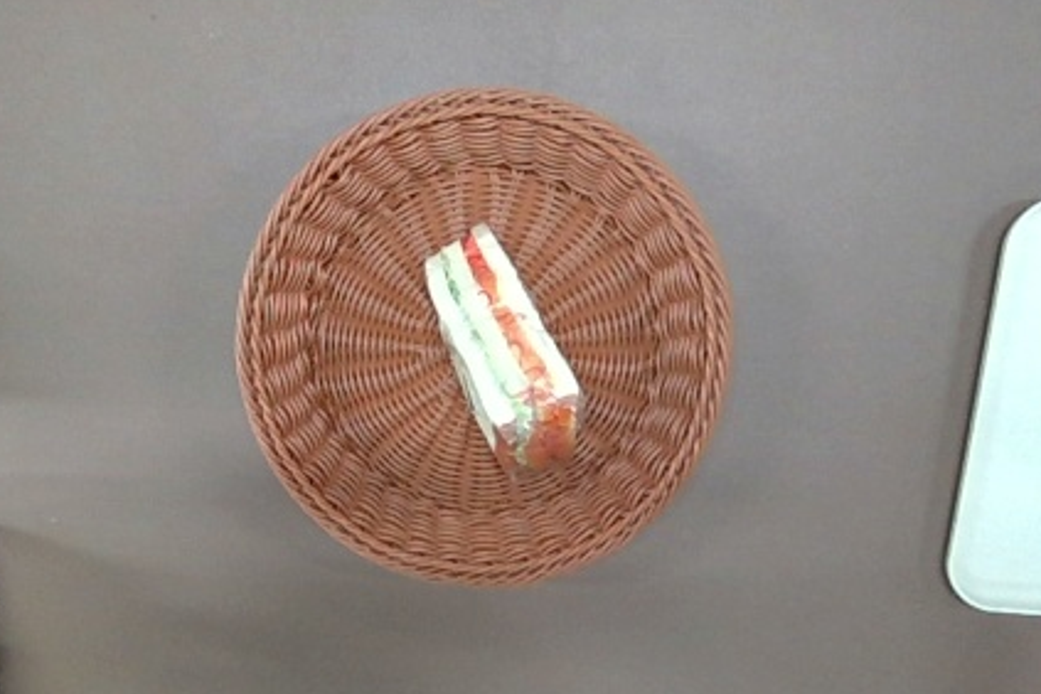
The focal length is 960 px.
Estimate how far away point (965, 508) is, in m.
0.614
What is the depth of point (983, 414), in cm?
60.2
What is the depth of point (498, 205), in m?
0.589
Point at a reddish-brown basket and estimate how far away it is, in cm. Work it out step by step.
Pixel: (338, 318)
Edges: (482, 89), (482, 584)
Apparent size = 584 - 89 = 495 px
True size ≈ 29.1 cm
Depth = focal length * true size / apparent size = 960 * 29.1 / 495 = 56.4 cm
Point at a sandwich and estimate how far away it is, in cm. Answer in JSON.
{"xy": [505, 350], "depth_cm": 50.9}
